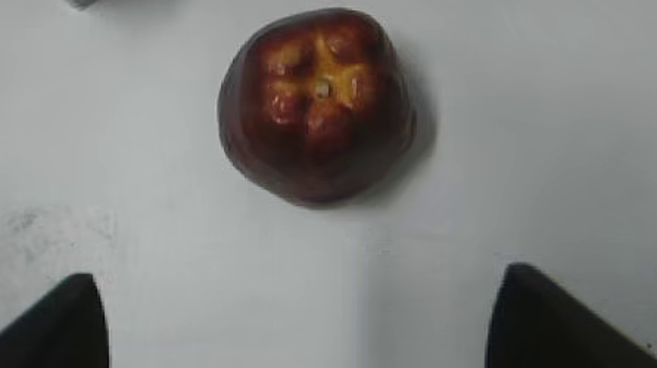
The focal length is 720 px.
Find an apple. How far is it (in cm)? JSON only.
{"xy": [315, 105], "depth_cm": 19.8}
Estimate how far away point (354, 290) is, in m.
0.27
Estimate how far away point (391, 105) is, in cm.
20.4
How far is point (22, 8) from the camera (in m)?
0.29
